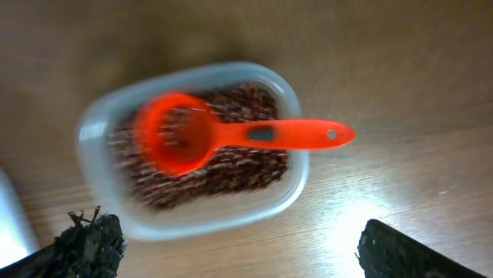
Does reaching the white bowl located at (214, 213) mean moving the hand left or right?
left

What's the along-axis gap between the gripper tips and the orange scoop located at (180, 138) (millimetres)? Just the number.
100

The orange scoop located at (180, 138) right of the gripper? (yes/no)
no

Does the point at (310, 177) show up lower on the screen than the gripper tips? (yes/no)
no

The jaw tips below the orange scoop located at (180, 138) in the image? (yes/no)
yes

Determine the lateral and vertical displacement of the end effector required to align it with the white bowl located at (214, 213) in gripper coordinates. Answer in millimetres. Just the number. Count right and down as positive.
(-24, 65)

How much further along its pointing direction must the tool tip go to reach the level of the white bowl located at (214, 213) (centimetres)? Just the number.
8.3

